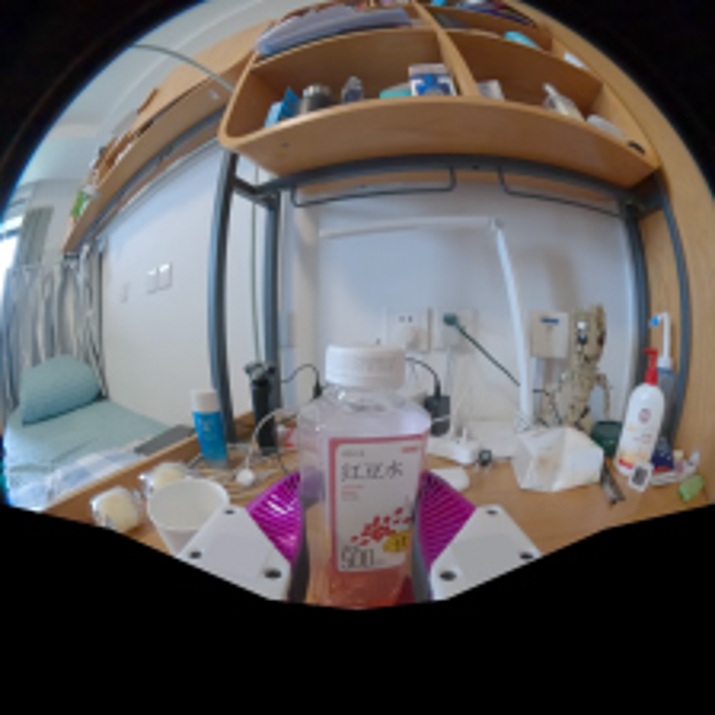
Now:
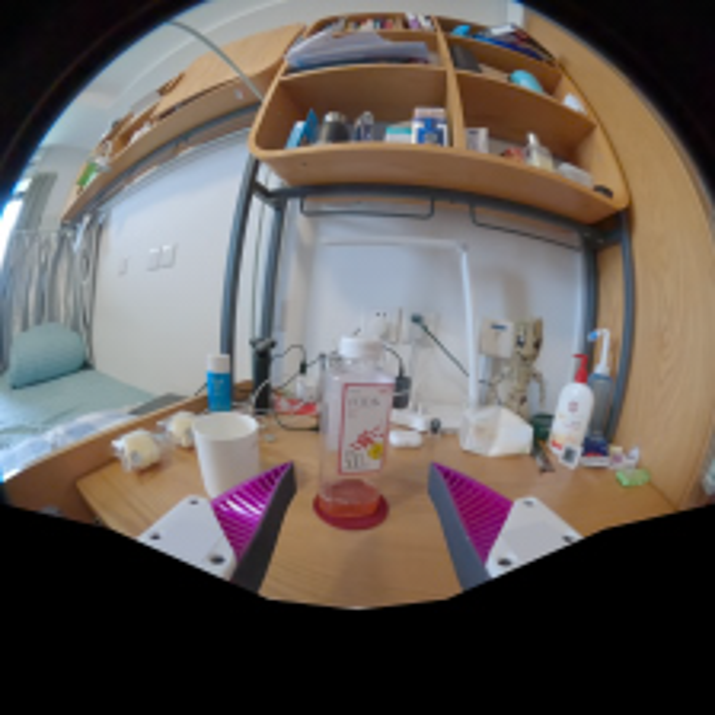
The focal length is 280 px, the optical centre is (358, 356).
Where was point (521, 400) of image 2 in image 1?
[584, 411]
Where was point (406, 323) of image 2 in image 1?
[438, 327]
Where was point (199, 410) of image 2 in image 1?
[188, 457]
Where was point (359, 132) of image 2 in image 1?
[347, 100]
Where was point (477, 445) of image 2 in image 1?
[538, 481]
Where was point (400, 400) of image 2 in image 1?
[440, 426]
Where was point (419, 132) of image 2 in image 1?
[420, 89]
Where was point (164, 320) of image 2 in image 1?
[168, 346]
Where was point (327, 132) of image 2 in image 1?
[308, 105]
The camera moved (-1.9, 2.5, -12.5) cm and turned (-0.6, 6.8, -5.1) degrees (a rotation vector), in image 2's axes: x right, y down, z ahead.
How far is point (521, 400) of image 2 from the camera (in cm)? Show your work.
In image 1: (584, 411)
Lens distortion: too large to triangulate
Depth by eye: about 49.9 cm
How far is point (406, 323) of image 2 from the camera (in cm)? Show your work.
In image 1: (438, 327)
Lens distortion: small
With the camera's turn undone = (438, 327) rotated by (0.6, -6.8, 5.1) degrees = (405, 330)
Shift in y = 330 - 323 = 7 px, too small to triangulate
Depth by eye: about 64.3 cm
